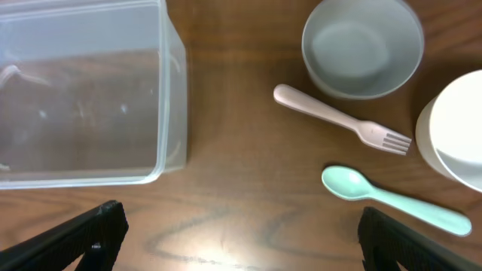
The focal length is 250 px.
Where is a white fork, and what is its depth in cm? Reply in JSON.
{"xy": [377, 135], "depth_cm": 27.4}
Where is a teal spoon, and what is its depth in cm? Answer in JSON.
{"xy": [345, 181], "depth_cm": 27.1}
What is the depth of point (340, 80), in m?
0.292
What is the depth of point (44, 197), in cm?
32.1
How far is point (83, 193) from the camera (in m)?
0.315
